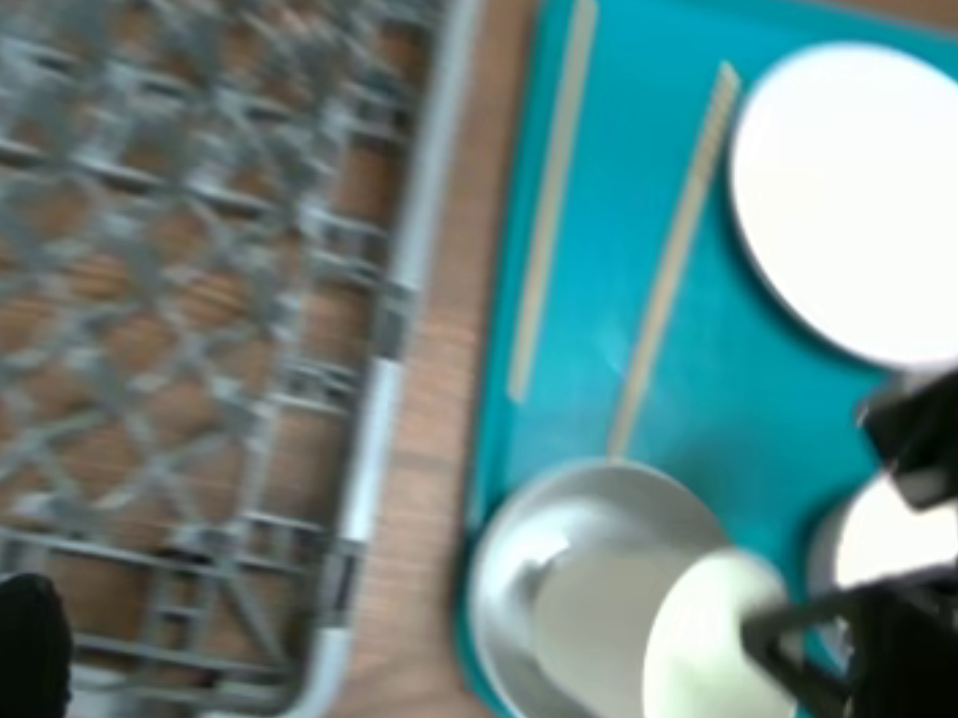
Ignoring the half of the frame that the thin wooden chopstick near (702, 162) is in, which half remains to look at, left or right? Left
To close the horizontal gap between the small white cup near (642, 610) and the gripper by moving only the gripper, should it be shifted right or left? Right
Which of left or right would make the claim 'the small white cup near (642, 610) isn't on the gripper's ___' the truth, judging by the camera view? Left
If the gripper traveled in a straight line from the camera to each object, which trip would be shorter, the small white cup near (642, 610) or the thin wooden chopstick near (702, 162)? The small white cup
